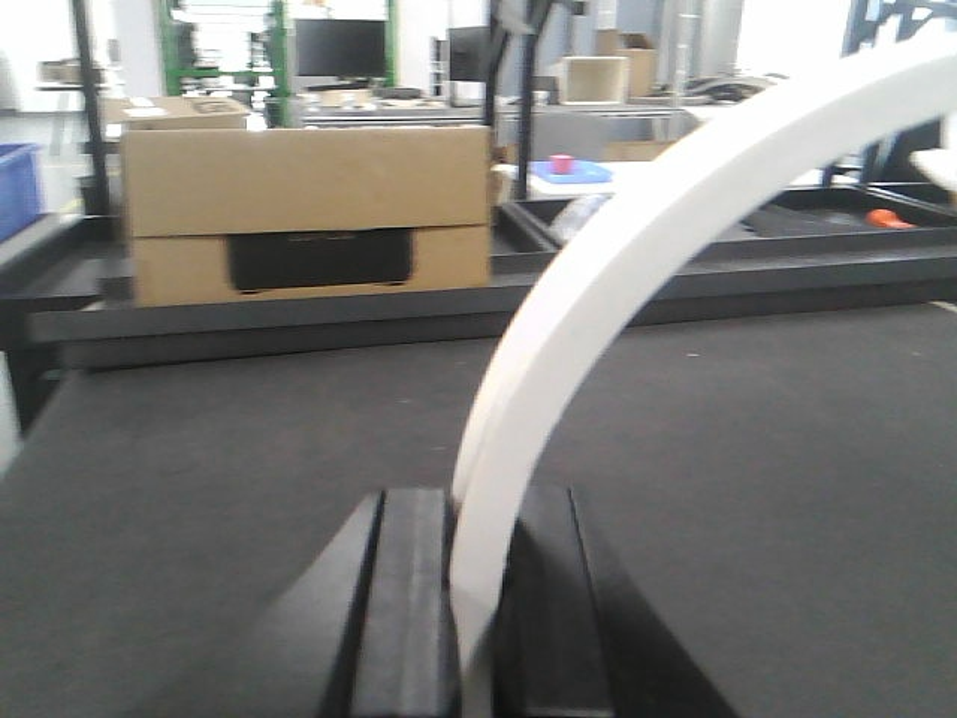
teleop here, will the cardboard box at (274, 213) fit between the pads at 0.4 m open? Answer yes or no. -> yes
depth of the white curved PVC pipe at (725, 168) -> around 0.081 m
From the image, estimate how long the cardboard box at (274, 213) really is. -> around 0.449 m
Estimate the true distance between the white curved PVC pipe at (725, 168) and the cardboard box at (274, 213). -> around 0.896 m
